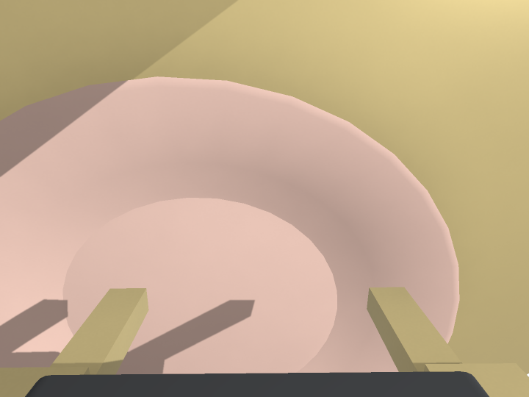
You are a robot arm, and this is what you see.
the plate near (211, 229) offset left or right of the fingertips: 2 cm left
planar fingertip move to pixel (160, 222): 4 cm left / 2 cm up
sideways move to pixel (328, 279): 4 cm right
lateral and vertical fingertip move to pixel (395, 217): 6 cm right / 2 cm up
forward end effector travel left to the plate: 4 cm
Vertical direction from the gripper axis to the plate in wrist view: up
